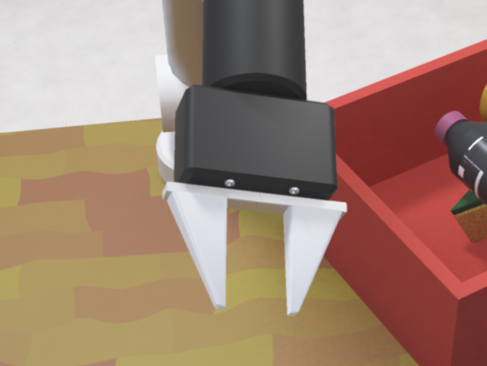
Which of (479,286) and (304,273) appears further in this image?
(479,286)

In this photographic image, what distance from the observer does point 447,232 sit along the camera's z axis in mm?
1141

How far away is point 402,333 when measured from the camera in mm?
1033

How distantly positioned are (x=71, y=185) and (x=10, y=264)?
0.12 m

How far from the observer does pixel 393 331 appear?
1048 mm

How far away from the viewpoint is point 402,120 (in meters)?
1.16

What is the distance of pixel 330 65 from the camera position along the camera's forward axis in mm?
2427

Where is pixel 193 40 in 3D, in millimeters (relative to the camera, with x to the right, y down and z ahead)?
(-45, -128, 1088)

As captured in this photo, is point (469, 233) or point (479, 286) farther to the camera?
point (469, 233)

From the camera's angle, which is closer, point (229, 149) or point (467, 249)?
point (229, 149)

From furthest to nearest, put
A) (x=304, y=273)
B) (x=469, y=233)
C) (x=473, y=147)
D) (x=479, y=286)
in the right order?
(x=469, y=233)
(x=473, y=147)
(x=479, y=286)
(x=304, y=273)

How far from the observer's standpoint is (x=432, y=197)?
3.866 ft

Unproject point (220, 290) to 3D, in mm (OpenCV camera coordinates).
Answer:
(-11, 53, 589)

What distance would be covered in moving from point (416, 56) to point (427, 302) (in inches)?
60.08

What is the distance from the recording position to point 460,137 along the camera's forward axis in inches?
41.07

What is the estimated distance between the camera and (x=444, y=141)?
3.539 ft

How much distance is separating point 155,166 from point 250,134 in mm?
621

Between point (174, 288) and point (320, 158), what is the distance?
1.656 feet

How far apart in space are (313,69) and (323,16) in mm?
189

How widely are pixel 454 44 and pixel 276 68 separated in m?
1.90

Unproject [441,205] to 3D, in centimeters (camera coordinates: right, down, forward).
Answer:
(19.3, 2.2, 116.9)

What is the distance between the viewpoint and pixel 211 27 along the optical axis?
2.130 feet

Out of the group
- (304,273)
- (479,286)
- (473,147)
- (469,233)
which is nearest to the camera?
(304,273)
